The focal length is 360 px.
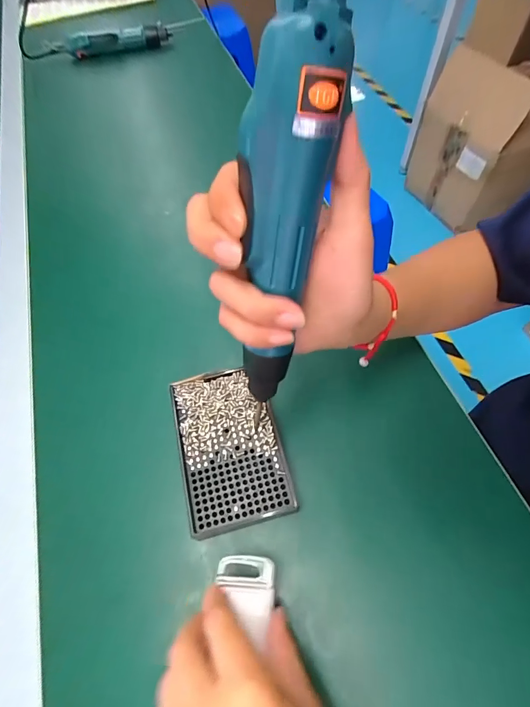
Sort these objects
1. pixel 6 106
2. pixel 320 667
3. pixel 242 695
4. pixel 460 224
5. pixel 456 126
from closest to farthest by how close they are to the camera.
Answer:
pixel 242 695 → pixel 320 667 → pixel 6 106 → pixel 456 126 → pixel 460 224

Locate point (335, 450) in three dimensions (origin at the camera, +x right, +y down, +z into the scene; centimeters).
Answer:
(6.7, 9.2, 34.4)

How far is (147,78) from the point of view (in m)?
0.778

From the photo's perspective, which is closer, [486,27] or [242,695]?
[242,695]

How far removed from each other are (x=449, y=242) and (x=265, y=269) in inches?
9.75

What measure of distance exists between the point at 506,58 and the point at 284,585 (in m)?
1.755

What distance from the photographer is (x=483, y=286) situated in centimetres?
34.5

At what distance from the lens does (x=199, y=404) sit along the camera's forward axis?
34.7 centimetres

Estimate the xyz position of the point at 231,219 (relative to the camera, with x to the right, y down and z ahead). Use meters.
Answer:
(-0.016, -0.063, 0.171)

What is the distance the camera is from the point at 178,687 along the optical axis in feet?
0.613

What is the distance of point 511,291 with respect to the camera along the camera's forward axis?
0.323 metres

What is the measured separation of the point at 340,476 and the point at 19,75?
95.9 centimetres

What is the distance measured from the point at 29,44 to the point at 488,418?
104.1cm

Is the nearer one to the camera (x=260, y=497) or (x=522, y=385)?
(x=260, y=497)

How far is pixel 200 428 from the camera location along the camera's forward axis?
0.335 meters

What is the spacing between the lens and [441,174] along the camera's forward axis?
1.285m

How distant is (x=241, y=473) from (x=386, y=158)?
5.642 ft

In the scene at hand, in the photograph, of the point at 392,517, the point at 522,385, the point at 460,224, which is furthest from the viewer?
the point at 460,224

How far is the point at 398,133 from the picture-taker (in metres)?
1.598

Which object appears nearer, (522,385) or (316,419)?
(316,419)

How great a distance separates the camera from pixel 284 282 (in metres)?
0.193

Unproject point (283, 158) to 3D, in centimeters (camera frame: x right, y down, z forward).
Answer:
(0.8, -8.3, 15.5)

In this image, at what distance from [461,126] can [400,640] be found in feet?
4.396
